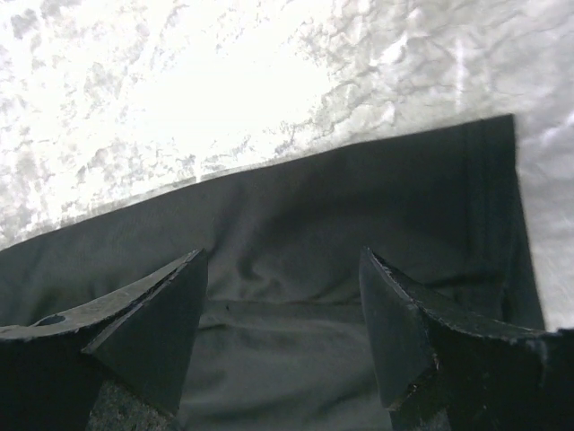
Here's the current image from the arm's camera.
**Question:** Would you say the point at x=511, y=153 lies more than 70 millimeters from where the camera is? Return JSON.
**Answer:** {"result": true}

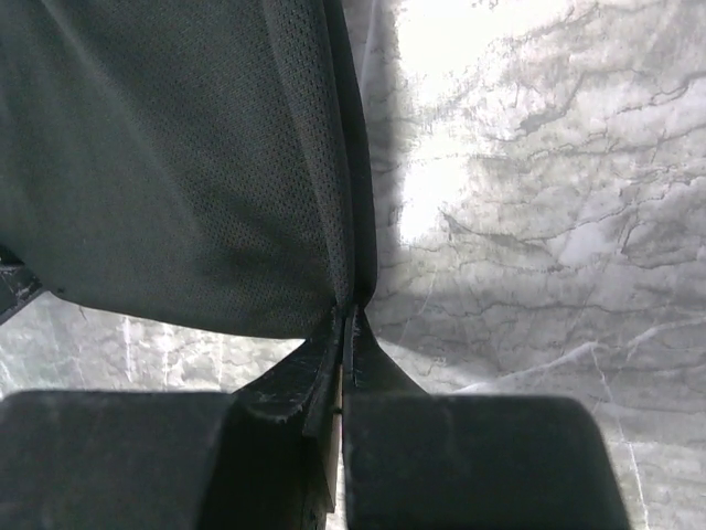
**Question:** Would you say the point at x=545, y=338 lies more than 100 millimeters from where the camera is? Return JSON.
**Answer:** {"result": true}

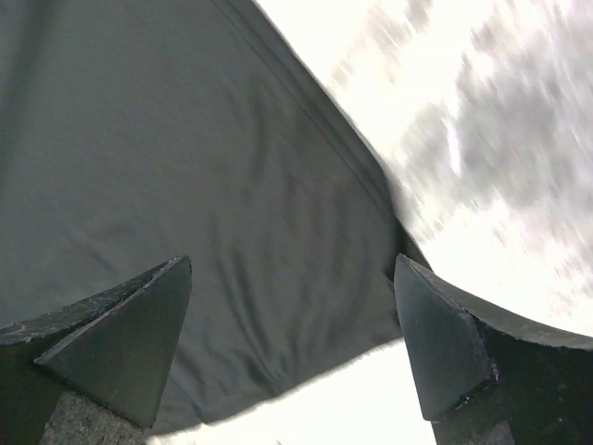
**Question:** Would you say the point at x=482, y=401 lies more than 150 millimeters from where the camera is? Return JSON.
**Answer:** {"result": false}

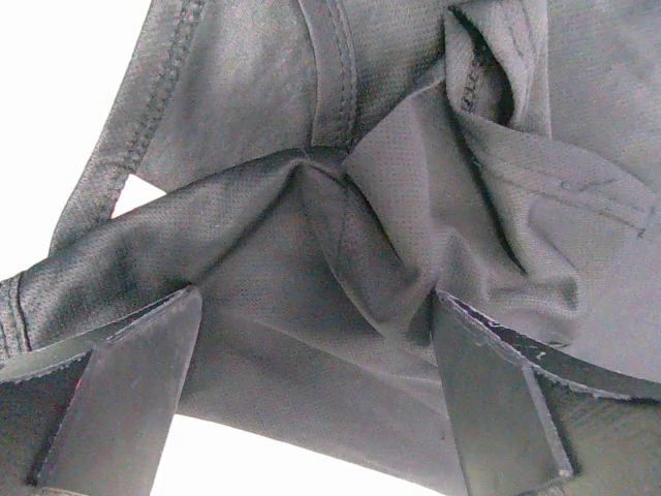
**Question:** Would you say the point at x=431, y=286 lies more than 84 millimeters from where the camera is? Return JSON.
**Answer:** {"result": true}

